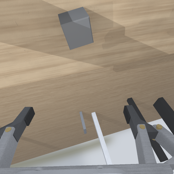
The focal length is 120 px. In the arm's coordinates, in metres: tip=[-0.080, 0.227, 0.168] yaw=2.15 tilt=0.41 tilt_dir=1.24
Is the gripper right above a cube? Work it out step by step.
Cube: at (76, 27)
Going straight down, the gripper lands at: (65, 52)
Error right in the picture ≈ 0.018 m
Error up in the picture ≈ 0.053 m
Picture right, in the arm's axes = (cos(yaw), sin(yaw)) = (cos(2.15), sin(2.15)) = (-0.547, 0.837)
Picture up, in the arm's axes = (-sin(yaw), cos(yaw)) = (-0.837, -0.547)
Move = error right × picture right + error up × picture up = 0.018 × (-0.547, 0.837) + 0.053 × (-0.837, -0.547) = (-0.054, -0.014) m
Goal = tip + move = (-0.080, 0.227) + (-0.054, -0.014) = (-0.134, 0.213) m
Length of the move = √((-0.054)² + (-0.014)²) = 0.056 m
Lined up (within 0.02 m)? 0.056 ≥ 0.02, so no
